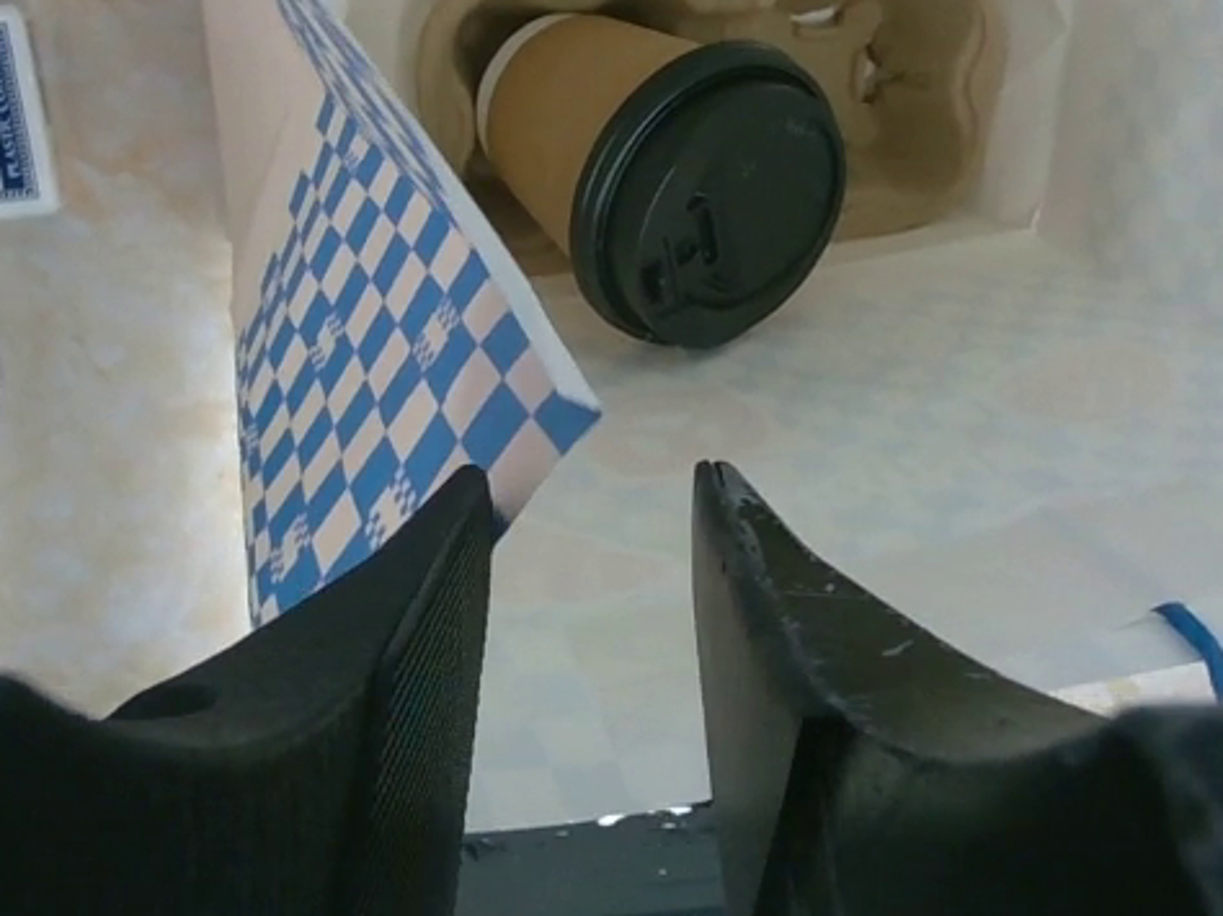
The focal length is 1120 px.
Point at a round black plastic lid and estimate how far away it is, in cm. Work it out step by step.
Pixel: (713, 179)
Endpoints: (597, 308), (816, 89)
Apparent size = sqrt((816 - 597)^2 + (308 - 89)^2) = 310 px
Physical size ≈ 8.3 cm
Distance from the camera = focal length * physical size / apparent size = 1120 * 8.3 / 310 = 30.0 cm
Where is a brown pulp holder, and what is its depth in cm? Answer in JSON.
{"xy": [873, 9], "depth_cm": 39.1}
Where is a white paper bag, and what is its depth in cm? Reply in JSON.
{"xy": [1146, 390], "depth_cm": 31.6}
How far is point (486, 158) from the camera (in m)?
0.355
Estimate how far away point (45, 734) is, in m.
0.035
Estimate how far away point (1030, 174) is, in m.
0.394
